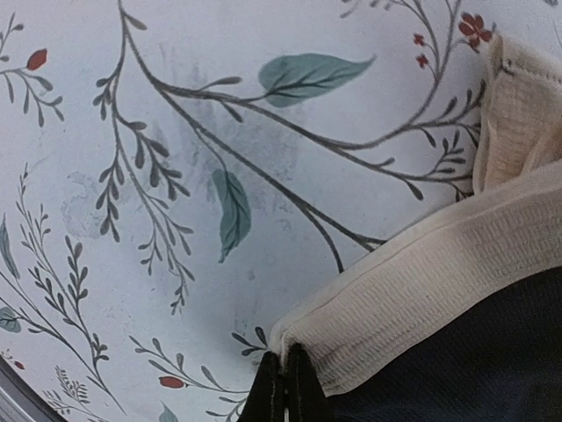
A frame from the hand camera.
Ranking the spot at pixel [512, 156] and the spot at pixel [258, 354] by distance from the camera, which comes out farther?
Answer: the spot at pixel [258, 354]
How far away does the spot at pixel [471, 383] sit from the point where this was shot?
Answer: about 9.5 centimetres
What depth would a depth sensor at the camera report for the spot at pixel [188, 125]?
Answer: about 7.9 centimetres
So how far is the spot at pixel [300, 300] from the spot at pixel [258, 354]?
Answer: about 2.7 centimetres
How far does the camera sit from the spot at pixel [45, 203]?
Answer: about 8.4 centimetres
